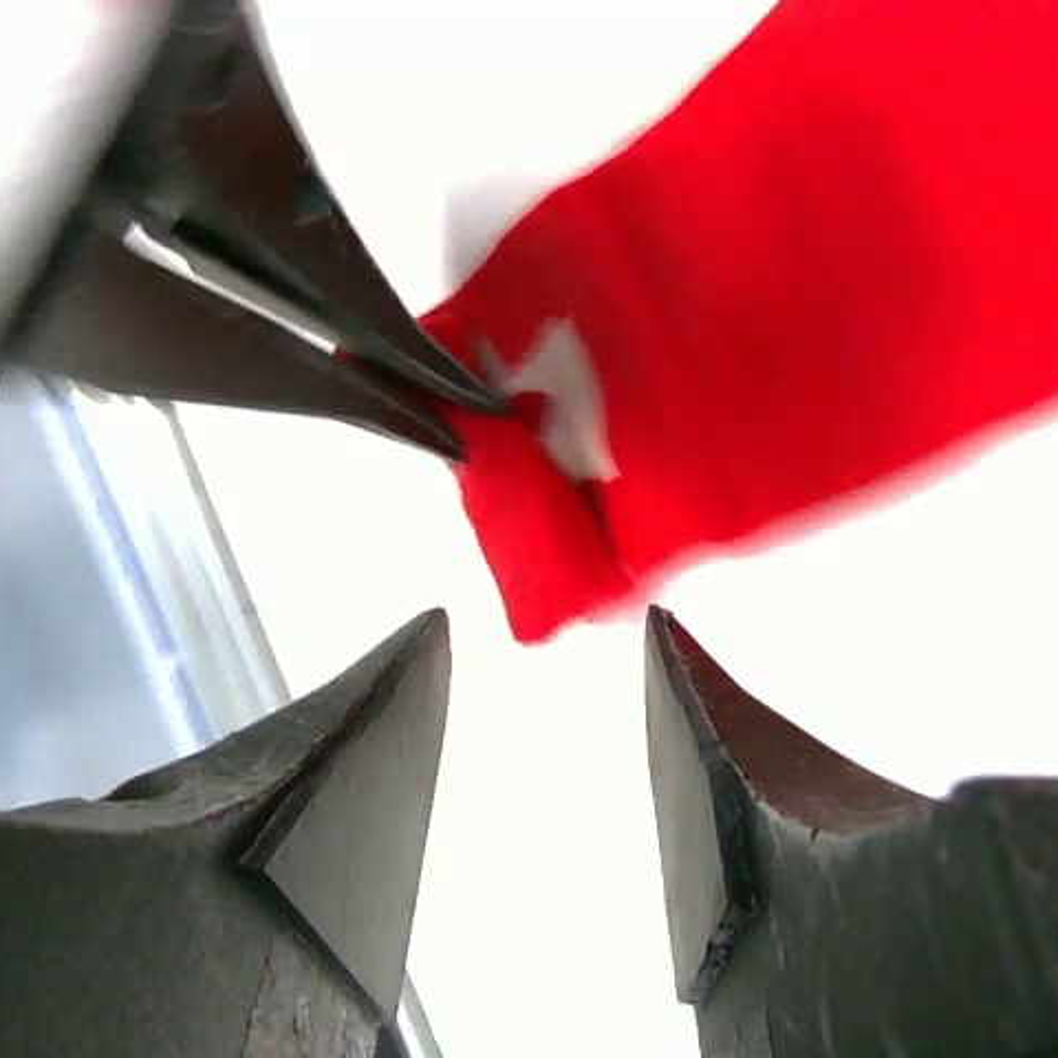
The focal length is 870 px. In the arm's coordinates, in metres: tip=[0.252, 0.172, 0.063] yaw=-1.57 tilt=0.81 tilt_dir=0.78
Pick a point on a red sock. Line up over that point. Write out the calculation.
Red sock: at (918, 214)
Spot straight below the gripper: (695, 546)
Offset right in the image ≈ 0.038 m
Offset up in the image ≈ 0.068 m
Image right, in the arm's axes = (cos(yaw), sin(yaw)) = (cos(-1.57), sin(-1.57)) = (0.001, -1.000)
Image up, in the arm's axes = (-sin(yaw), cos(yaw)) = (1.000, 0.001)
Move = offset right × image right + offset up × image up = 0.038 × (0.001, -1.000) + 0.068 × (1.000, 0.001) = (0.068, -0.038) m
Goal = tip + move = (0.252, 0.172) + (0.068, -0.038) = (0.320, 0.134) m
Length of the move = √(0.068² + (-0.038)²) = 0.078 m
Already lined up (within 0.02 m)? 0.078 ≥ 0.02, so no
